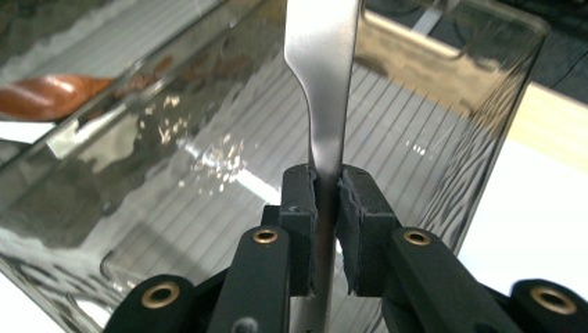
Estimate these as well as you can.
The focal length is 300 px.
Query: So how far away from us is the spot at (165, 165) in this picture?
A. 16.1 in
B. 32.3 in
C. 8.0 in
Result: C
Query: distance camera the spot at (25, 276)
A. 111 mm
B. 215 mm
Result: A
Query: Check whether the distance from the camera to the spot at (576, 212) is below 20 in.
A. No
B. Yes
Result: B
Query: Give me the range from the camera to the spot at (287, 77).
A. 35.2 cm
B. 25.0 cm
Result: B
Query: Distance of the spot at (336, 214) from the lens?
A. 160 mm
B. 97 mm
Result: B
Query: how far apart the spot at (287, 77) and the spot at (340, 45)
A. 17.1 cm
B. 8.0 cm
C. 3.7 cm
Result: A
